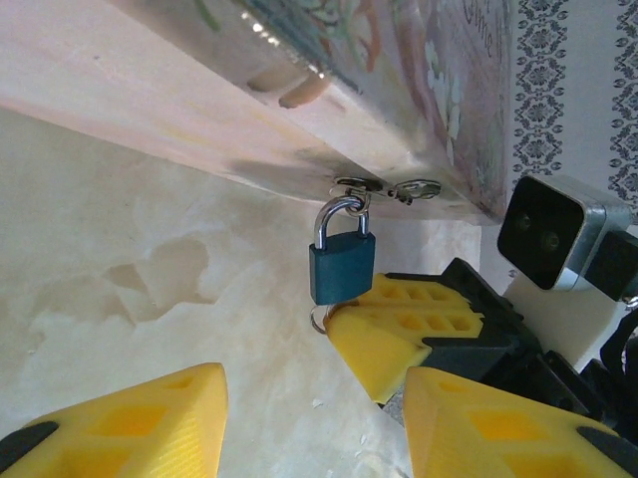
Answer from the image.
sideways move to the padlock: Right by 1.0 cm.
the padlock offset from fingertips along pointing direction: 5.6 cm.
